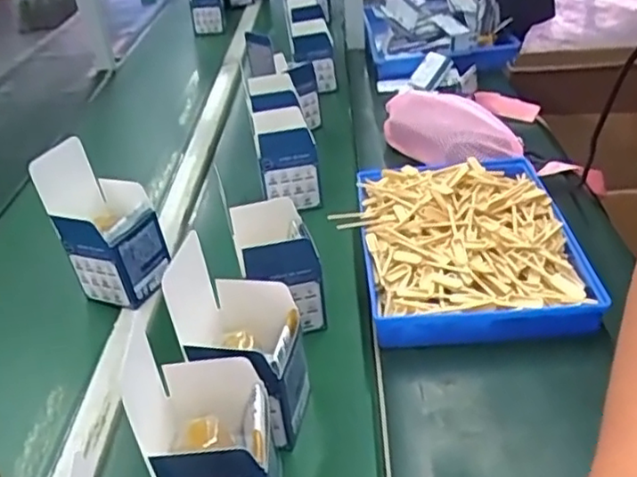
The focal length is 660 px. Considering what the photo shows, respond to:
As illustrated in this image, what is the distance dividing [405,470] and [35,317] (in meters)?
0.738

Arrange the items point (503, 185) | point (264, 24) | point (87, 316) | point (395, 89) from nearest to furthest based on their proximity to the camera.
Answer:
1. point (503, 185)
2. point (87, 316)
3. point (395, 89)
4. point (264, 24)

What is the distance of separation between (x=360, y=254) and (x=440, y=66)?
2.010 ft

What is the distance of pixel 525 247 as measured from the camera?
71.1cm

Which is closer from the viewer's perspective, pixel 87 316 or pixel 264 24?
pixel 87 316

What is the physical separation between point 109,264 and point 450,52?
0.828m

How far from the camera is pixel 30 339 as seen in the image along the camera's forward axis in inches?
42.19

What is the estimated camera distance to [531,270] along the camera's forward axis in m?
0.692

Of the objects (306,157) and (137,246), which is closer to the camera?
(137,246)

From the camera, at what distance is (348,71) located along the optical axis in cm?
135.8

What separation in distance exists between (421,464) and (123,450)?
0.277 meters

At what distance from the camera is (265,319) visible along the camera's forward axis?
23.94 inches

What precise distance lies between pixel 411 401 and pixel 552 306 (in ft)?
0.560

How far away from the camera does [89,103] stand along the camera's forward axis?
1522mm

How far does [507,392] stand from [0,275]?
2.484 feet

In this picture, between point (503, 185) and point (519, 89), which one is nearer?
point (503, 185)

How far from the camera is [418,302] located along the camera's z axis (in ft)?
2.253

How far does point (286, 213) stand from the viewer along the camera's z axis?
711mm

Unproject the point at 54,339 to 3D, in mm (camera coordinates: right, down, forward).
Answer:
(-446, 171, 1102)

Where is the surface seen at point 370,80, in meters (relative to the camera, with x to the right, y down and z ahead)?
(0.104, -0.319, 1.323)

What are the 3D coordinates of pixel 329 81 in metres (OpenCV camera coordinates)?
(0.022, -0.319, 1.328)

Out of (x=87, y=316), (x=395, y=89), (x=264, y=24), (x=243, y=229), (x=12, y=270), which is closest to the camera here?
(x=243, y=229)

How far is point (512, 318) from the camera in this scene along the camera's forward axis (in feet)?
2.117
